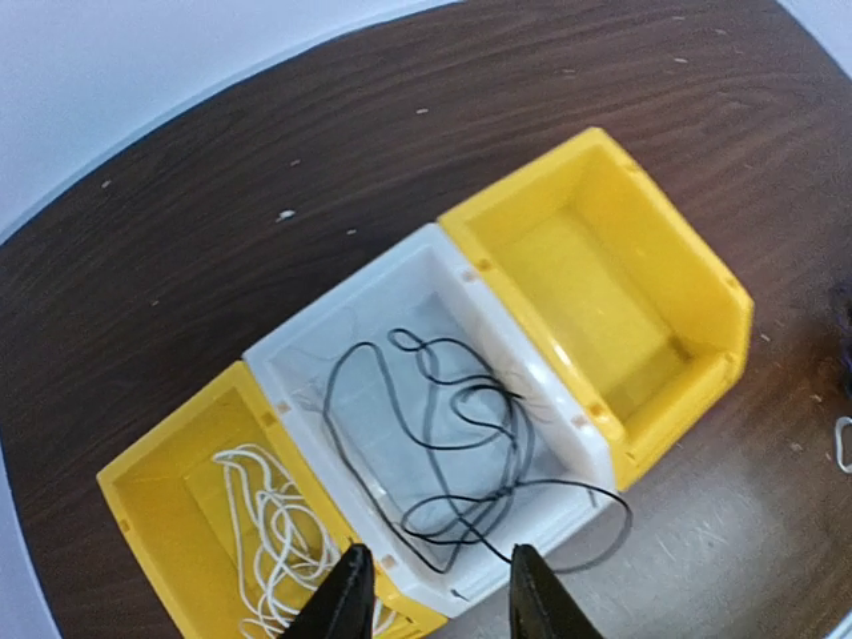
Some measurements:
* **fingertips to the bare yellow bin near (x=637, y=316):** 25 centimeters.
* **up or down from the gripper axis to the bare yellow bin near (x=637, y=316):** Down.
